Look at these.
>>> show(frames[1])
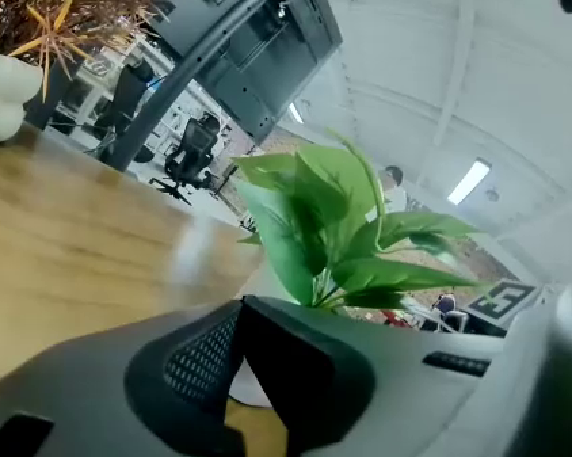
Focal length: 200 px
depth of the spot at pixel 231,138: 376.4 centimetres
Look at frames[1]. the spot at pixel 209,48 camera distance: 31.7 centimetres
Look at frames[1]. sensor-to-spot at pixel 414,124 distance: 242.9 centimetres
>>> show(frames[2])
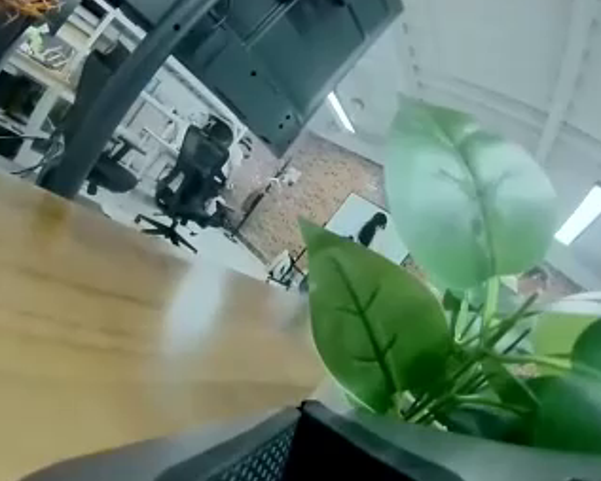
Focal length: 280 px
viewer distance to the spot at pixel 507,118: 223.4 centimetres
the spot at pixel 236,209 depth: 422.4 centimetres
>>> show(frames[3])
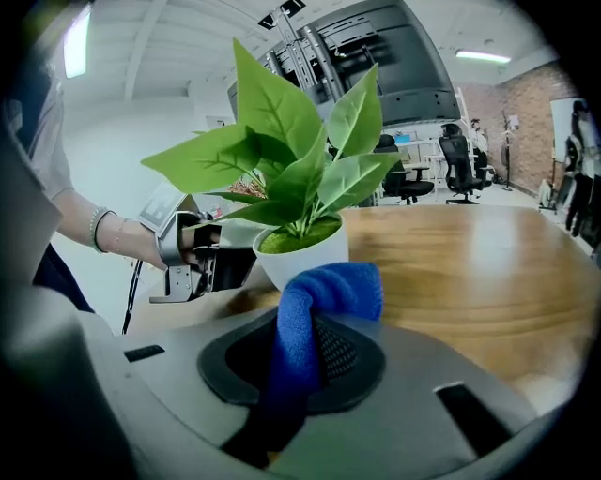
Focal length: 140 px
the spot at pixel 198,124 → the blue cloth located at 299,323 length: 230.6 centimetres
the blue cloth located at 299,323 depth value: 8.5 centimetres
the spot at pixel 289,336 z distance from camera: 8.0 centimetres
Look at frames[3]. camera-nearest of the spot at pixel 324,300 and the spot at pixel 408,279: The spot at pixel 324,300
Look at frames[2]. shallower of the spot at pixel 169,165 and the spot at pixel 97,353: The spot at pixel 97,353
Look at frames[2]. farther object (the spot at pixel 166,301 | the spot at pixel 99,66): The spot at pixel 99,66
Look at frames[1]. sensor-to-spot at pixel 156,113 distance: 33.1 centimetres
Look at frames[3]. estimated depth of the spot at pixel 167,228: 12.7 centimetres
